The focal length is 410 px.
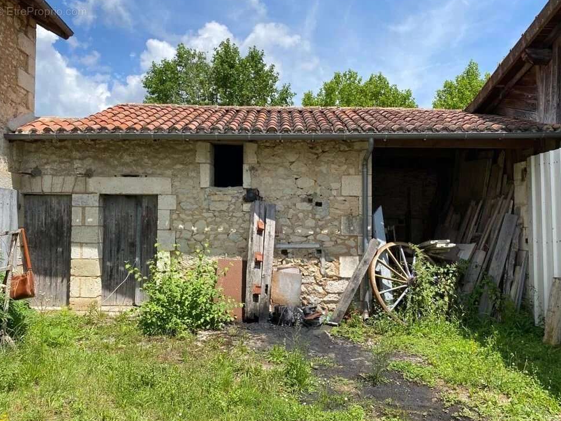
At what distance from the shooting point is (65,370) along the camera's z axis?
13.1ft

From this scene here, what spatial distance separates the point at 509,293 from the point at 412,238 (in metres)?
4.12

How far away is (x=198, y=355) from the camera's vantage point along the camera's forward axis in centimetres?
465

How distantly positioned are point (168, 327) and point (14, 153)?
369 cm

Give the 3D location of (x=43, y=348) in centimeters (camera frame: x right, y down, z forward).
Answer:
(-259, 150, 446)

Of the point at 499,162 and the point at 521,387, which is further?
the point at 499,162

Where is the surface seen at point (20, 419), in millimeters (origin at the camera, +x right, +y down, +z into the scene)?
(-2027, 1624, 3174)

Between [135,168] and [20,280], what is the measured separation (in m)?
2.38

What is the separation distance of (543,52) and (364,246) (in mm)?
3955

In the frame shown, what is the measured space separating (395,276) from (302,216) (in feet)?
5.63

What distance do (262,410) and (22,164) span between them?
5509mm

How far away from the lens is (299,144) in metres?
6.40

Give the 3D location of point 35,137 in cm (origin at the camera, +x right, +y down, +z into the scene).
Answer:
(-364, -108, 610)

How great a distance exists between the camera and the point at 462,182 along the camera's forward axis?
27.4 ft

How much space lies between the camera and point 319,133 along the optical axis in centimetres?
597

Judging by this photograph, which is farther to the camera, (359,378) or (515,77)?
(515,77)

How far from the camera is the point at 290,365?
162 inches

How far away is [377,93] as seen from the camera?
78.0 ft

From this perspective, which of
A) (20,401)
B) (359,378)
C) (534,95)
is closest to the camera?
(20,401)

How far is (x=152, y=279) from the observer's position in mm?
6107

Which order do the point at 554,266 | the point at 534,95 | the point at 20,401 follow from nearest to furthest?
the point at 20,401, the point at 554,266, the point at 534,95

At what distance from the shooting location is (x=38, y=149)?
21.2 ft

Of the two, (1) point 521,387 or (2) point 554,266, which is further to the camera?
(2) point 554,266
